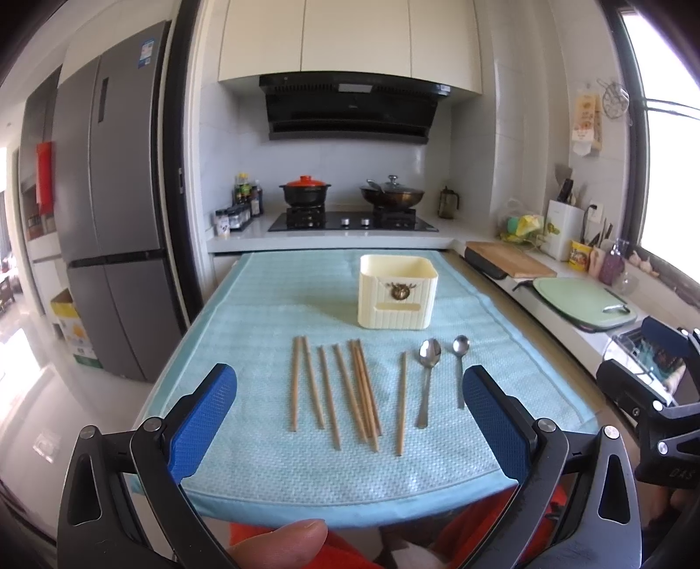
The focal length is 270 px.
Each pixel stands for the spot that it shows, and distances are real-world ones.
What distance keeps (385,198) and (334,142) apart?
521mm

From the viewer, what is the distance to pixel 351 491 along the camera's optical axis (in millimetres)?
257

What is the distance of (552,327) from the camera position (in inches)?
20.13

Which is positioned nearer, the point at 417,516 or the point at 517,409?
the point at 517,409

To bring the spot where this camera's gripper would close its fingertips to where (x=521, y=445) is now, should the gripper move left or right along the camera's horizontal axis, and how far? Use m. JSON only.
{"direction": "right", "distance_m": 0.053}

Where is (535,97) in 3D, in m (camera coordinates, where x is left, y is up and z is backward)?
(-0.869, 0.887, -0.777)

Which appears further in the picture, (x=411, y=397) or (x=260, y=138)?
(x=260, y=138)

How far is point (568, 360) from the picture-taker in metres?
0.448

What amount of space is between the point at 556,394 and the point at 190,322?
1288mm

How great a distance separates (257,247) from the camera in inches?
39.83

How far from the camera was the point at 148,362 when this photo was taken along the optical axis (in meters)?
1.139

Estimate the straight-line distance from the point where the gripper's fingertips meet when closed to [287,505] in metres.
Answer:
0.255

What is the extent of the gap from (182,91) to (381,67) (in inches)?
32.93

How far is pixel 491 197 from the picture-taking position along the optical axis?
108.5cm

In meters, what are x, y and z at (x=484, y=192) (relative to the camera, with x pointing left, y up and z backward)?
(-0.664, 0.469, -1.130)

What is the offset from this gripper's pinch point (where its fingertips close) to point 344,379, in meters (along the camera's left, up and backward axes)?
(0.005, -0.116, -0.310)

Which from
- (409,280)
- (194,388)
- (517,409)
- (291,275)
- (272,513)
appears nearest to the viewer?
(517,409)

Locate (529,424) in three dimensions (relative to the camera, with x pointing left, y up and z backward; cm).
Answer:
(-5.8, -4.3, -6.4)

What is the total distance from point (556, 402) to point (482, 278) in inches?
22.04

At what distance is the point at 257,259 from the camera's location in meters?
0.945

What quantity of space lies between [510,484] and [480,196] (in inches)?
49.61

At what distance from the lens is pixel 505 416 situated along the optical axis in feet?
0.234

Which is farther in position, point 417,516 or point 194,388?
point 194,388

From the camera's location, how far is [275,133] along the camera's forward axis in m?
1.235

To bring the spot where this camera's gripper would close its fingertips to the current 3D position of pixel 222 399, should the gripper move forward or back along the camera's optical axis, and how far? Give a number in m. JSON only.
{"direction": "back", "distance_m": 0.038}

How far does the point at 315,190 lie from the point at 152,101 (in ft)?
2.779

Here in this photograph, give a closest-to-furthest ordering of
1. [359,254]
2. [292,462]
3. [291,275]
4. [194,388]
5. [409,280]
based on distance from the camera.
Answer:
[292,462] < [194,388] < [409,280] < [291,275] < [359,254]
